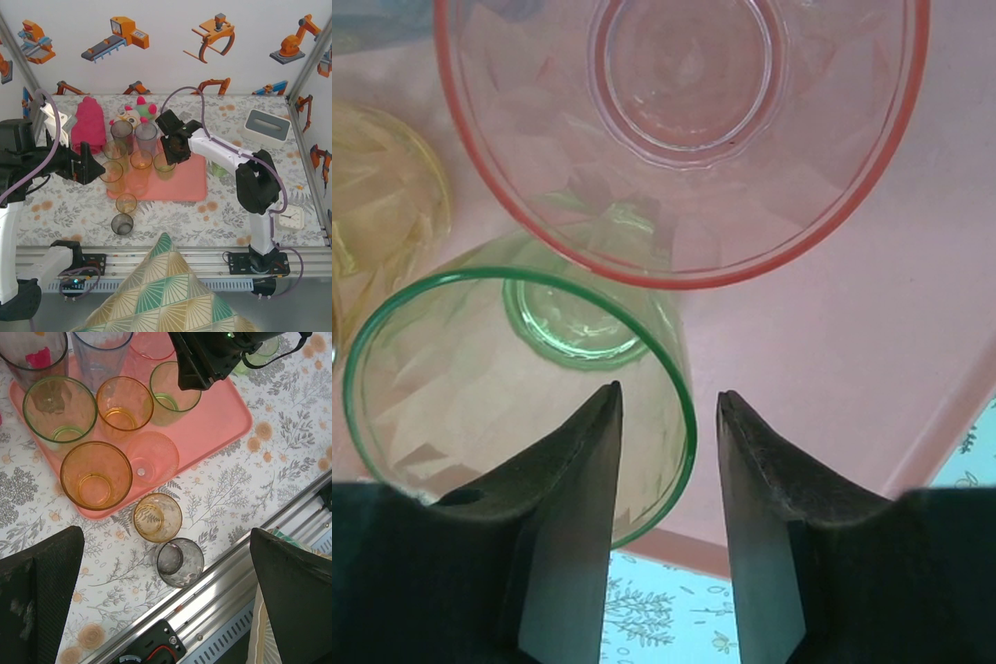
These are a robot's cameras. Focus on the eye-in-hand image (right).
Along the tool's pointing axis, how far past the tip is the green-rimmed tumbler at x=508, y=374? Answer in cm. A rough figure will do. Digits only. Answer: 4
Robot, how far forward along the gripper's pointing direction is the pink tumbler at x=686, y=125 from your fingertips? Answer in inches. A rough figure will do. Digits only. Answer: 3
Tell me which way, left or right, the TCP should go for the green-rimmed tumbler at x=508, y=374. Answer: left
